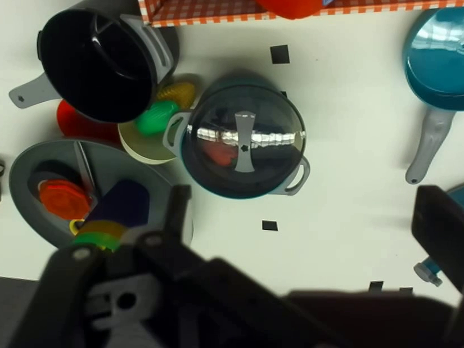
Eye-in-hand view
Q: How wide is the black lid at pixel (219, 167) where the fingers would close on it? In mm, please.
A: 116 mm.
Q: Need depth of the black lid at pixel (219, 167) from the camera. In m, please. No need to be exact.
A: 0.42 m.
